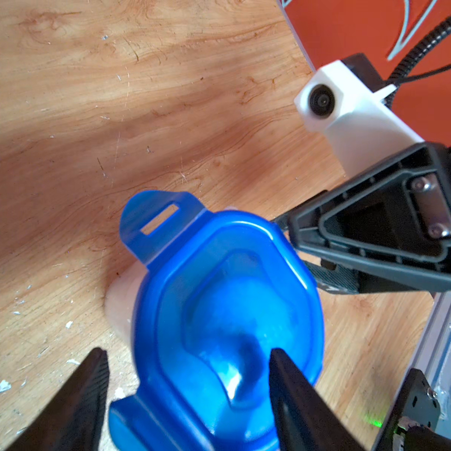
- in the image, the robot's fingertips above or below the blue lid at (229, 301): below
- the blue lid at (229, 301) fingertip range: 25 mm
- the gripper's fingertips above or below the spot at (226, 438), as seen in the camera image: above
